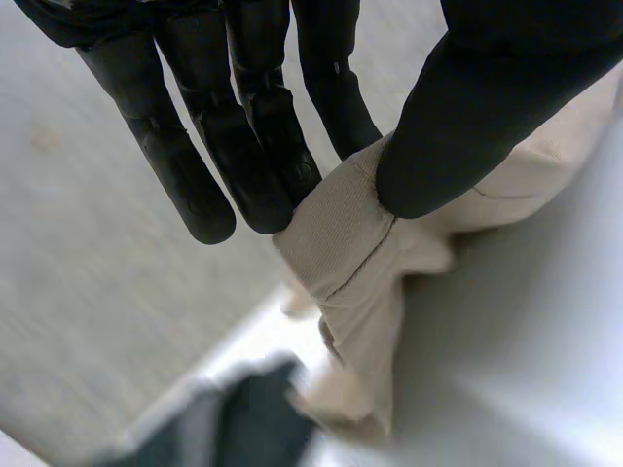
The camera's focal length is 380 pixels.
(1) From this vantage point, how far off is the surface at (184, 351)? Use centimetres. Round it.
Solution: 61
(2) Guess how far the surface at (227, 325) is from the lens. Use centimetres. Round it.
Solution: 63
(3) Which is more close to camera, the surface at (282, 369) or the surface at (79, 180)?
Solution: surface at (282, 369)
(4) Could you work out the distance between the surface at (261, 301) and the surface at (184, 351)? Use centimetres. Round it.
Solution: 14
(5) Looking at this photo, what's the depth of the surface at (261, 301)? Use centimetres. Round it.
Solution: 64
